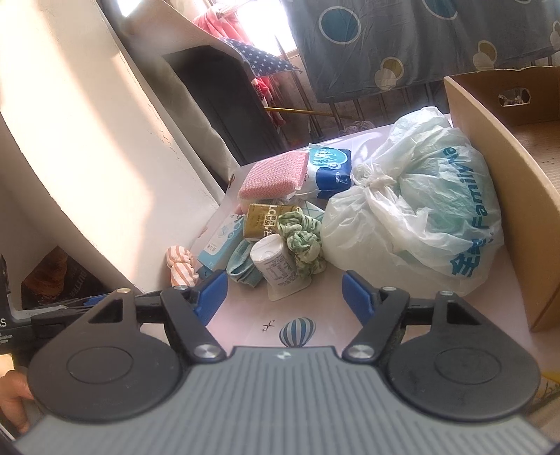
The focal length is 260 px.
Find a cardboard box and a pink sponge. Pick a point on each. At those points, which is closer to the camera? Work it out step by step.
Cardboard box: pixel (498, 128), depth: about 18.0 cm
Pink sponge: pixel (273, 177), depth: about 38.5 cm
Depths: 18.0 < 38.5
Answer: cardboard box
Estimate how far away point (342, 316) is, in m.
0.26
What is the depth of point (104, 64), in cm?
35.3
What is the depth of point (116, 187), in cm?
39.1
